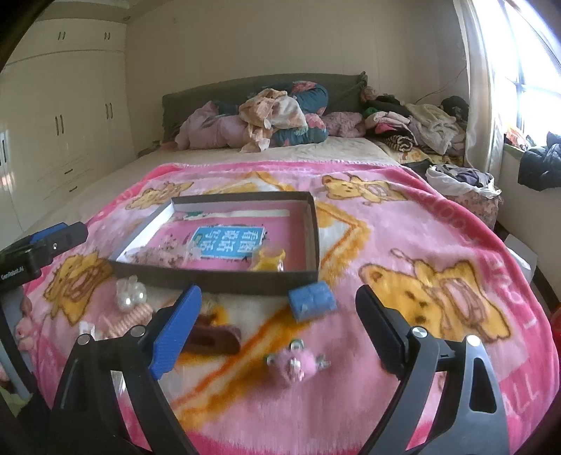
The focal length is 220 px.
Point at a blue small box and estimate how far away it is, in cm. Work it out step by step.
Position in the image: (311, 300)
Edge pixels: (290, 308), (333, 295)
Size in pixels = sqrt((333 - 290)^2 + (308 - 295)^2) = 45 px
Real size: about 4.4 cm
Depth = focal length * real size / size in pixels = 220 * 4.4 / 45 = 21.5 cm
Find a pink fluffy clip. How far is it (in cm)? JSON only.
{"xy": [294, 364], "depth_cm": 14.2}
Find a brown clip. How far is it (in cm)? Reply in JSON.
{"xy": [214, 341], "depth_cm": 17.4}
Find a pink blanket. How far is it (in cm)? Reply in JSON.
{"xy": [420, 245], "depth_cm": 29.3}
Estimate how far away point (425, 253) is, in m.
0.276
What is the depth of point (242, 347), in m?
0.184
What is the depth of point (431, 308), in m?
0.183
